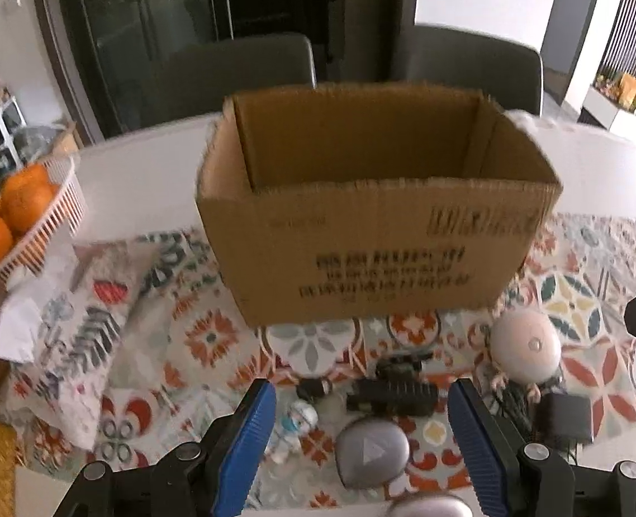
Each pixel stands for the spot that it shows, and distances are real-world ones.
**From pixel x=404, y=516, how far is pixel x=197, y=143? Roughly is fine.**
22 inches

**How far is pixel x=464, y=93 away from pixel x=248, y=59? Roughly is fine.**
18 inches

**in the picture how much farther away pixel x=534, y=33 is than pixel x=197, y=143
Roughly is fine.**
20 inches

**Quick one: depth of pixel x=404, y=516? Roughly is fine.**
7 inches

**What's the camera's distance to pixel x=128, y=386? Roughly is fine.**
11 inches

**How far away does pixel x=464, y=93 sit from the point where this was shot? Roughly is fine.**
11 inches

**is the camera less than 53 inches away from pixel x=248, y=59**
yes

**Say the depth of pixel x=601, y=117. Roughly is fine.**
69 inches

